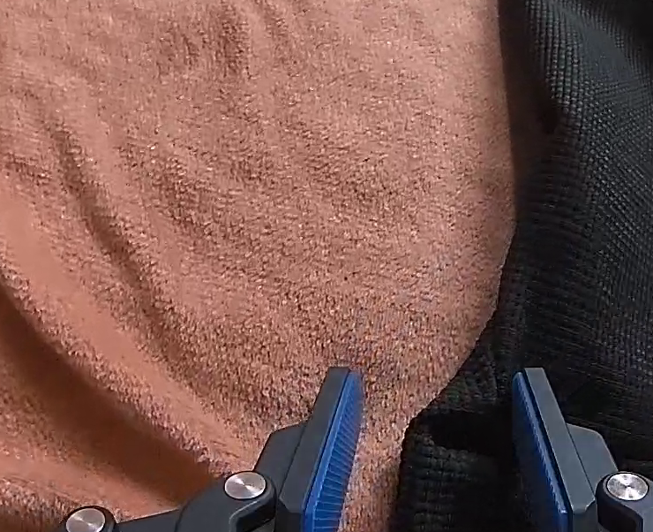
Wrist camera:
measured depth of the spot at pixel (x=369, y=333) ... 12.9 cm.
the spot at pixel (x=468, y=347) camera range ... 13.2 cm.
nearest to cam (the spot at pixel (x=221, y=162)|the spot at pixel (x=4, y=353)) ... The spot at pixel (x=4, y=353).
